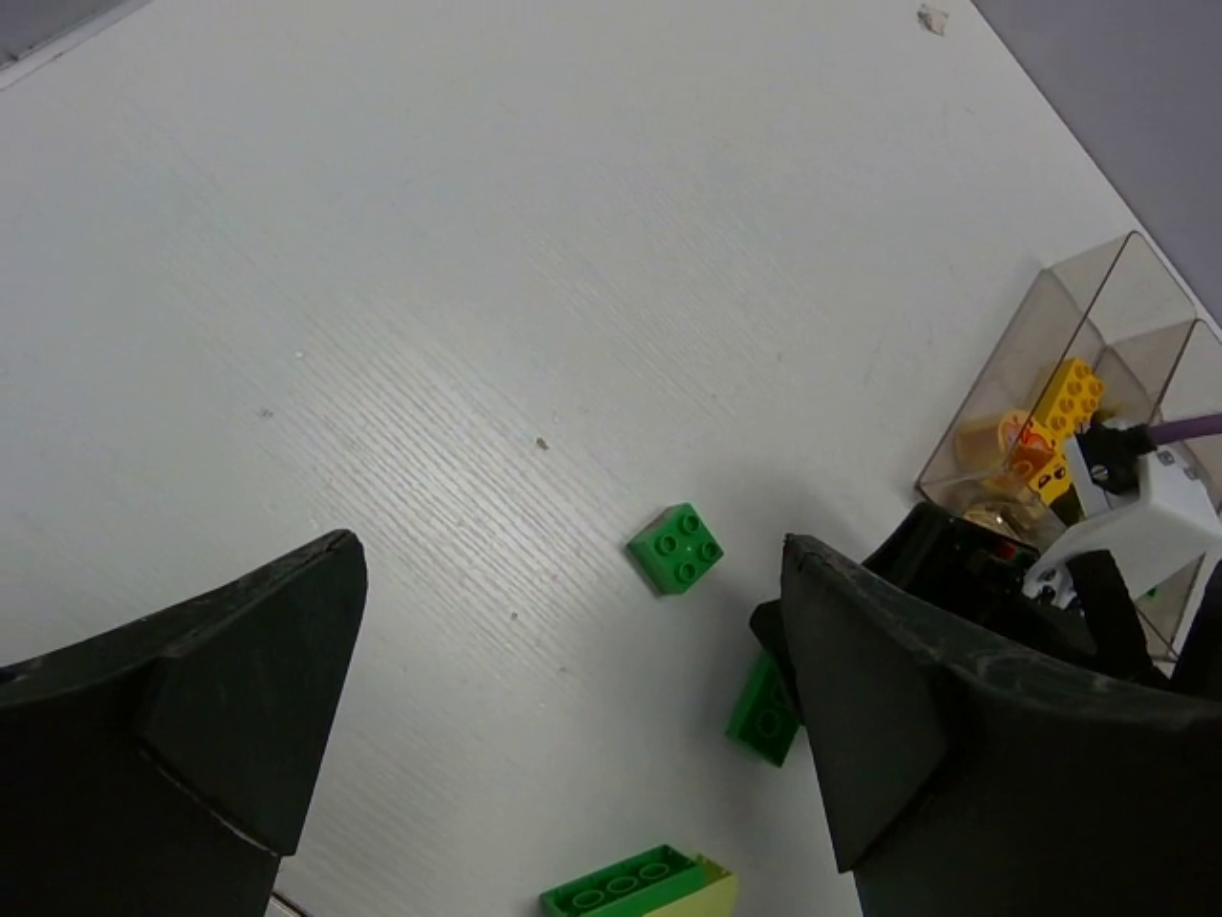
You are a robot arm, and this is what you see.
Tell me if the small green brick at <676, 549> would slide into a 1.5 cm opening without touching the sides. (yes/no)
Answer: No
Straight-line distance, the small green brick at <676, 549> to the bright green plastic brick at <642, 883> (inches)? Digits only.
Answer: 5.8
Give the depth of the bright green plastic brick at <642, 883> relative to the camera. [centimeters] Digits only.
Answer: 32.7
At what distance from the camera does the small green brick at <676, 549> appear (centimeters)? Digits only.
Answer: 35.0
